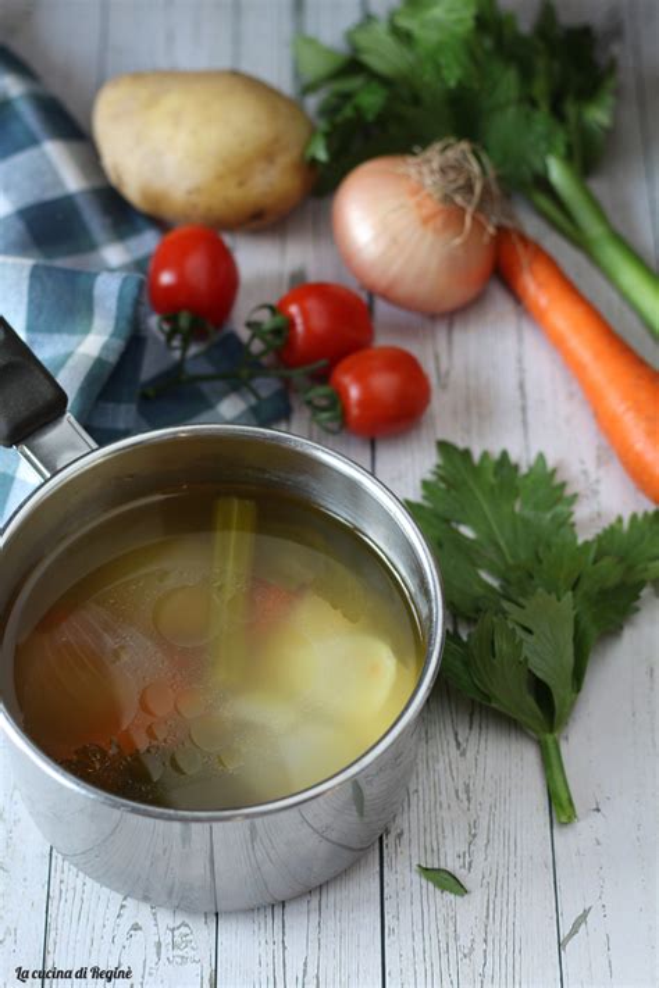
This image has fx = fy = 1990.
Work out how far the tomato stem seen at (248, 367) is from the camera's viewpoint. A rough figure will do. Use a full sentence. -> From where the picture was taken, the tomato stem seen at (248, 367) is about 90 centimetres away.
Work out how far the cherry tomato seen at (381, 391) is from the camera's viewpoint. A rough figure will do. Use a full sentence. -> From where the picture was taken, the cherry tomato seen at (381, 391) is about 85 centimetres away.
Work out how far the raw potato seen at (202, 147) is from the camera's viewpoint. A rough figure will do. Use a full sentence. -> From where the picture was taken, the raw potato seen at (202, 147) is about 91 centimetres away.
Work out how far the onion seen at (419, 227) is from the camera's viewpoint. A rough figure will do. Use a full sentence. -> From where the picture was taken, the onion seen at (419, 227) is about 89 centimetres away.
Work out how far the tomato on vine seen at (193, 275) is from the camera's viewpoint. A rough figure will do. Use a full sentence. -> From where the picture was taken, the tomato on vine seen at (193, 275) is about 88 centimetres away.
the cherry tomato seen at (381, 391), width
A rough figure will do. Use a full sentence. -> For the cherry tomato seen at (381, 391), the width is 4 centimetres.
